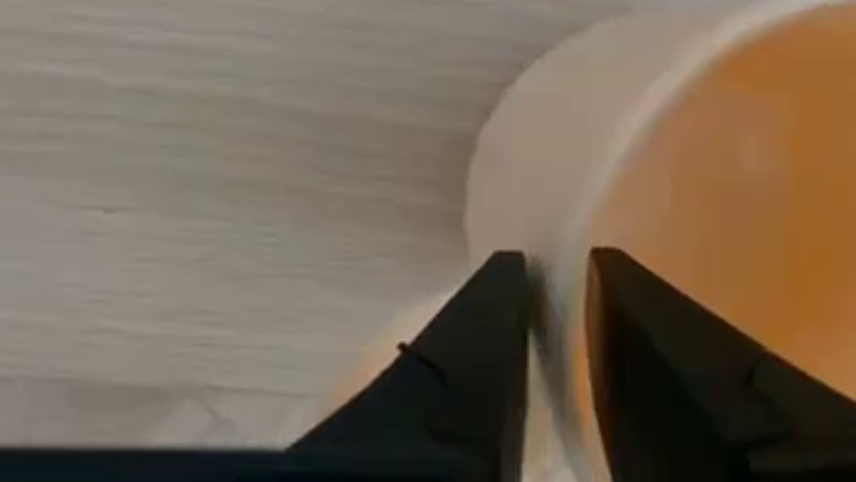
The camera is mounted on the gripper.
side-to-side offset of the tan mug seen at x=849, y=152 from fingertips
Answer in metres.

0.06 to the right

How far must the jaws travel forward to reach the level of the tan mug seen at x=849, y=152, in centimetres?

5

